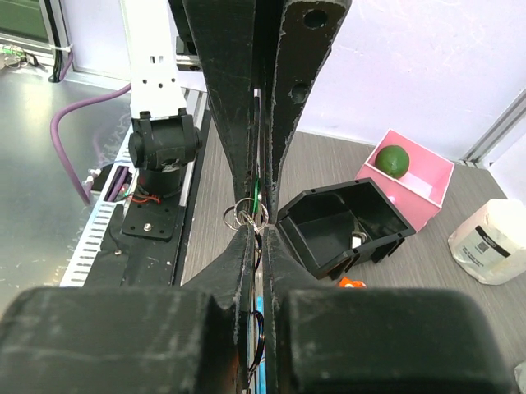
Q: Identify whether the black bin at (318, 222) is left or right of the gripper in the image.
A: Right.
Q: Teleop check — nudging the hand 40 cm forward, would it still be short of the black bin at (318, 222)? Write 1 for yes and 0 for no.
A: 0
